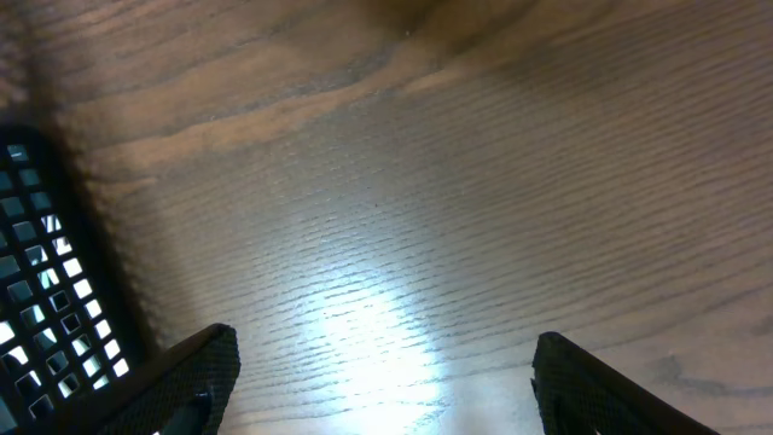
From the viewpoint of this photo, the black basket at <74, 343> is 18.9 centimetres away.
The arm's lateral step to align the jaws with the black basket at <74, 343> is 15.1 centimetres left.
